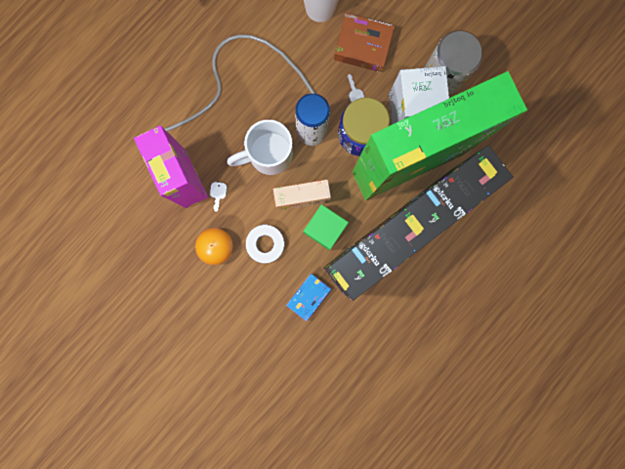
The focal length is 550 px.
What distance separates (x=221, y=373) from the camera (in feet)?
3.088

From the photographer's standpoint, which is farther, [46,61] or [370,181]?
[46,61]

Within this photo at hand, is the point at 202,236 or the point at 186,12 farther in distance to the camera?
the point at 186,12

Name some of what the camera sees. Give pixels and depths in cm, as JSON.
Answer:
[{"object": "box", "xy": [437, 135], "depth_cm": 68.6}, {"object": "key", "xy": [218, 192], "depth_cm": 95.6}, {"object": "cube", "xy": [325, 227], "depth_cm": 90.4}]

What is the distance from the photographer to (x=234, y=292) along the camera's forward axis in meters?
0.950

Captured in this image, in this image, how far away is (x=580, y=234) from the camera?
37.97 inches

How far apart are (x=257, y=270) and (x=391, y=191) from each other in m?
0.271

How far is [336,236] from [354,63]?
311 mm

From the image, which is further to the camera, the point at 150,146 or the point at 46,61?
the point at 46,61

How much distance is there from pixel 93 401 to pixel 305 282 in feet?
1.352

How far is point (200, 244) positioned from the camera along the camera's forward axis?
0.902 meters

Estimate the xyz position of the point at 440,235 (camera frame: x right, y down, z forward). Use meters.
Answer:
(0.224, 0.003, 0.961)

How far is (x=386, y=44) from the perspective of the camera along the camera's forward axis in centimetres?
94.7

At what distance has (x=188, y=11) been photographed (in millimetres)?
977

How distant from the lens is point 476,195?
30.03 inches

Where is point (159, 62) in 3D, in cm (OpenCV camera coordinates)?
(-26.9, -30.4, 97.1)

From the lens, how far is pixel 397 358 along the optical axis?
0.947 m

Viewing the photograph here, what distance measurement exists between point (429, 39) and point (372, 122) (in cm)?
23.0
